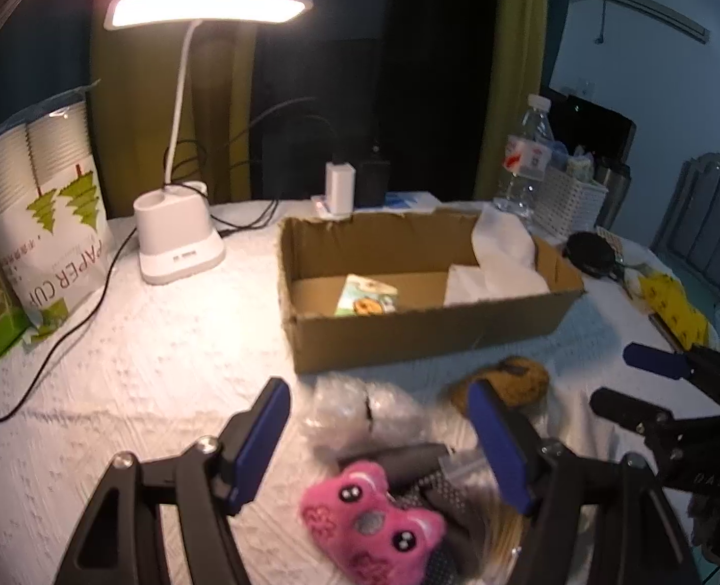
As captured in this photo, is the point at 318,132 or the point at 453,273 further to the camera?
the point at 318,132

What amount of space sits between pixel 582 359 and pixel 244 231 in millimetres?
420

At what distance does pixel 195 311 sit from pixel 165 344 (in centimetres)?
4.6

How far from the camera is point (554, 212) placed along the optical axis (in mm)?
465

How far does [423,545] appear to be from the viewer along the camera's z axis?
4.26 inches

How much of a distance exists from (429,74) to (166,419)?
1.015 m

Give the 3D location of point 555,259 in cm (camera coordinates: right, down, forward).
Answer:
(20.0, -3.6, 27.6)

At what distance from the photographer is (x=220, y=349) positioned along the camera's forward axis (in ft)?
0.759

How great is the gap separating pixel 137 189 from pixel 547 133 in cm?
61.2

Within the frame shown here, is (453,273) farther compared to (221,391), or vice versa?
(453,273)

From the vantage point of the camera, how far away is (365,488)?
5.35 inches

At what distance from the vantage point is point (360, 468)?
148mm

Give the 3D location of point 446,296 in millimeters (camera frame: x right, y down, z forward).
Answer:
(86, 4, 304)

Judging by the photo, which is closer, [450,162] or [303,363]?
[303,363]

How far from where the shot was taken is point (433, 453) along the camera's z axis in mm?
155

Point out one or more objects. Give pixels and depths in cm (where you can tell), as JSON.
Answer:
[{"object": "lit desk lamp", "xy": [180, 231], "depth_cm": 30.9}, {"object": "small printed packet", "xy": [365, 295], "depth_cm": 25.3}, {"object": "pink plush toy", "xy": [373, 527], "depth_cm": 11.6}, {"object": "brown furry toy", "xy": [516, 379], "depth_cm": 18.5}, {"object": "open cardboard box", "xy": [429, 327], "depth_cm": 20.7}, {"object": "clear plastic bag", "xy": [359, 408]}]

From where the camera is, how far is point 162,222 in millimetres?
289

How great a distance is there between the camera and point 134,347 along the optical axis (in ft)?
0.712
